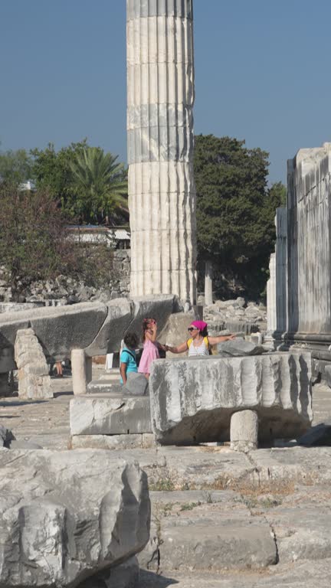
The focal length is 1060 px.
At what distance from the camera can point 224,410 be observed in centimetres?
711

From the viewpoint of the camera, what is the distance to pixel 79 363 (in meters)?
15.4

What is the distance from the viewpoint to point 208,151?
61.9 metres

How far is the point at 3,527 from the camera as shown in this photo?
3.53 metres

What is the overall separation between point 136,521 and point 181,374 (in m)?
3.24

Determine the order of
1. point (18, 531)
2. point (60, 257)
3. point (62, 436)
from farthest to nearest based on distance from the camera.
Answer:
point (60, 257) → point (62, 436) → point (18, 531)

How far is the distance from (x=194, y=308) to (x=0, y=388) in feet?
14.0

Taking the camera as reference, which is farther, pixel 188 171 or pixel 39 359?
pixel 188 171

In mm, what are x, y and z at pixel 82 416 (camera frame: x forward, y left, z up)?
(7863, 617, -913)

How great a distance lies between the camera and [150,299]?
17266mm

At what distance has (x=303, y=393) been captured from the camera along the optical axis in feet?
24.1

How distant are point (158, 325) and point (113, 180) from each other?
178ft

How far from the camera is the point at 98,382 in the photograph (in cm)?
1141

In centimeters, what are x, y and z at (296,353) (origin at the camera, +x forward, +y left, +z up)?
(745, -92, -42)

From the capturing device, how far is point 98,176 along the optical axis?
69.4 meters

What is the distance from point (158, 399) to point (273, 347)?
12.8m

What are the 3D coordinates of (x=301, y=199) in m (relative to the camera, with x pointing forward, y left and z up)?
(16.89, -2.17, 1.51)

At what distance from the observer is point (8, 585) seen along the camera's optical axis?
355 cm

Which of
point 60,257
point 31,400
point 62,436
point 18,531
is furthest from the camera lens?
point 60,257

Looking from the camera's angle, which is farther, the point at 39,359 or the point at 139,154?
the point at 139,154

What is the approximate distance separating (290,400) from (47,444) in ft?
6.27

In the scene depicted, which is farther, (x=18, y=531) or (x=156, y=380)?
(x=156, y=380)

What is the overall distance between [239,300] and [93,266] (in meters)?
21.2
